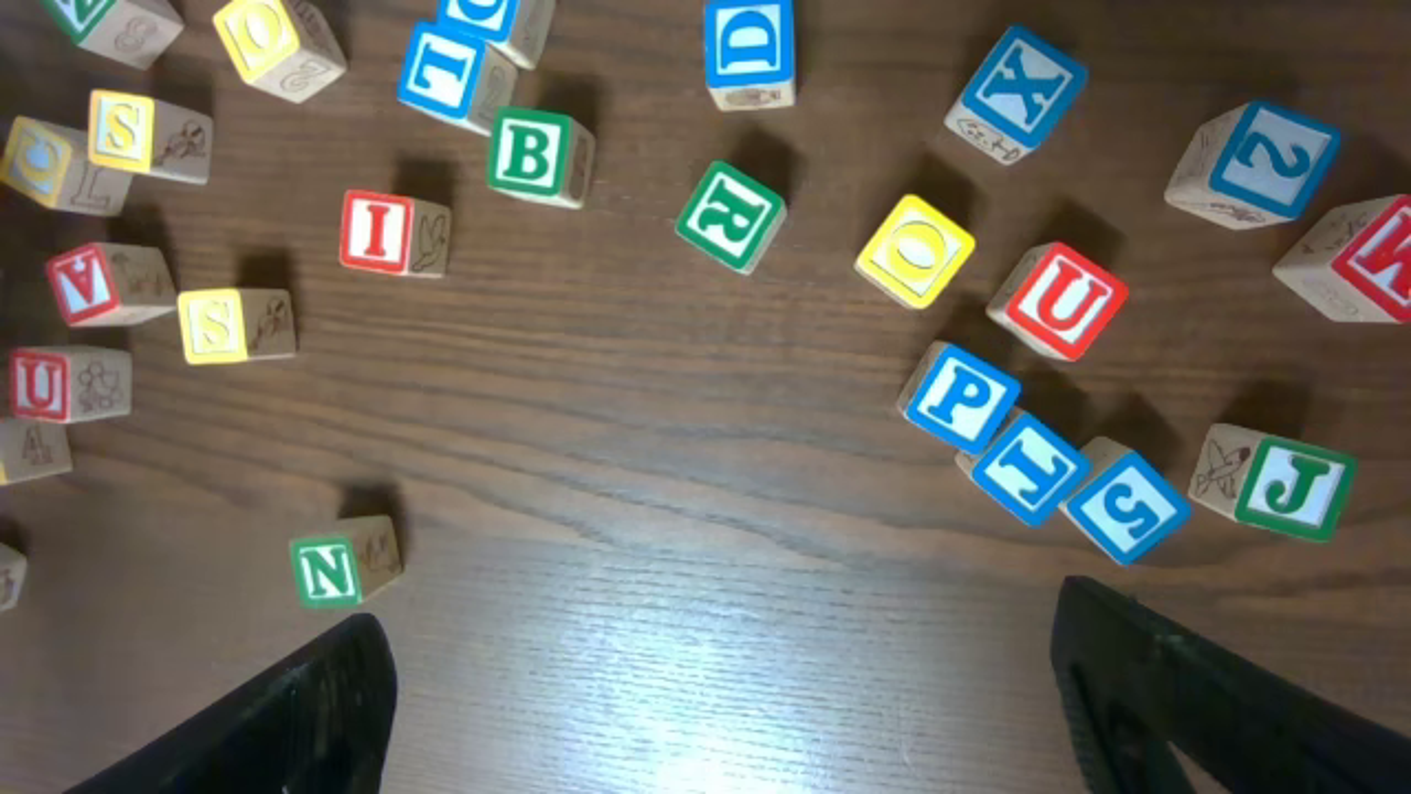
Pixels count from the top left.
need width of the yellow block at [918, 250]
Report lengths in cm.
2.9 cm
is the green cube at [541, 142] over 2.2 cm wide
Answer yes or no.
Yes
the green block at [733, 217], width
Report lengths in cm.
3.2 cm
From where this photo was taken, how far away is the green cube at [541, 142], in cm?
26.3 cm
